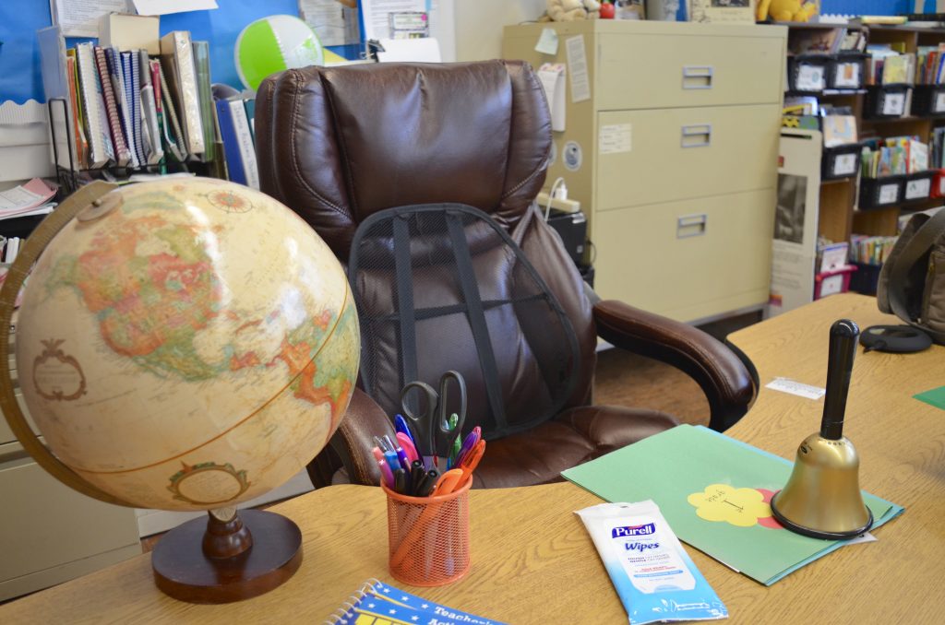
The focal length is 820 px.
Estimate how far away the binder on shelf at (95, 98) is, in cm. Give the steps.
Opposite edges: (81, 43), (104, 164)
Real size ≈ 30.5 cm
Size in the image = √((104 - 81)² + (164 - 43)²) = 123 px
Depth = focal length × real size / size in the image = 820 × 30.5 / 123 = 203.3 cm
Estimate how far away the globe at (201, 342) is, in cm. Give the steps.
Opposite edges: (0, 342), (359, 342)
Real size ≈ 31.4 cm
Size in the image = 359 - 0 = 359 px
Depth = focal length × real size / size in the image = 820 × 31.4 / 359 = 71.7 cm
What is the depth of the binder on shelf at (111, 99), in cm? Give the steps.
Opposite edges: (99, 46), (124, 165)
Real size ≈ 30.9 cm
Size in the image = √((124 - 99)² + (165 - 46)²) = 122 px
Depth = focal length × real size / size in the image = 820 × 30.9 / 122 = 207.7 cm
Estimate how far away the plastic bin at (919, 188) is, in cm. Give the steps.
Opposite edges: (901, 186), (932, 186)
Real size ≈ 14.7 cm
Size in the image = 932 - 901 = 31 px
Depth = focal length × real size / size in the image = 820 × 14.7 / 31 = 388.8 cm
